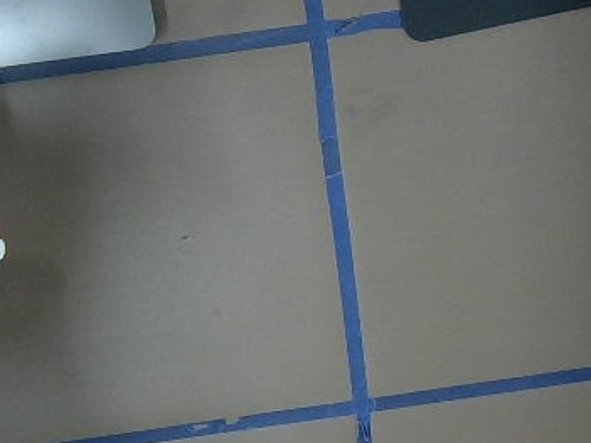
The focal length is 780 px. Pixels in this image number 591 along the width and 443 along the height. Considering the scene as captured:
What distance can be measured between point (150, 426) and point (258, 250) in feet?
0.455

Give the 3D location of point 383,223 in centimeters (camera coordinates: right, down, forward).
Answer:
(5.3, 0.1, 47.4)

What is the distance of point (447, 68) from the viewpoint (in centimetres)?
44.8

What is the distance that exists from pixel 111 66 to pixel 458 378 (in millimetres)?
289

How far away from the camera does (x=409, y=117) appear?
0.456 m

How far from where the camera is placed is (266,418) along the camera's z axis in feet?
1.676

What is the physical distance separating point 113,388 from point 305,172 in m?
0.184

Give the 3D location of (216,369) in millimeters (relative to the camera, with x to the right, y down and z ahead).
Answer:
(-50, 94, 499)

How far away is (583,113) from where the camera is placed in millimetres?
459

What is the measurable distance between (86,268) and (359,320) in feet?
0.559

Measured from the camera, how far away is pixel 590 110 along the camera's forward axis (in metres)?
0.458

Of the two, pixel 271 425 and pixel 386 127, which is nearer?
pixel 386 127

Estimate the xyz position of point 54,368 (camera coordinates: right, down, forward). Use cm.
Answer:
(-15.0, 9.1, 49.5)

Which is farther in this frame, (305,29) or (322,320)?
(322,320)

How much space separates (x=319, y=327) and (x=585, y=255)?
0.172 m

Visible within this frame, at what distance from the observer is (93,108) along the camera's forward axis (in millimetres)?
448

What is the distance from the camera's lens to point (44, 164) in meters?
0.456

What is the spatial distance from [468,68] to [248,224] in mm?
159

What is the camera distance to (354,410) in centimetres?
51.1

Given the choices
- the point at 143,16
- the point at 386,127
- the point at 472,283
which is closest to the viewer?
the point at 143,16

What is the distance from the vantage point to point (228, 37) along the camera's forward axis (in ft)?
1.439

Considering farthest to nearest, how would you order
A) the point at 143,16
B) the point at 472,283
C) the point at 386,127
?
the point at 472,283 → the point at 386,127 → the point at 143,16
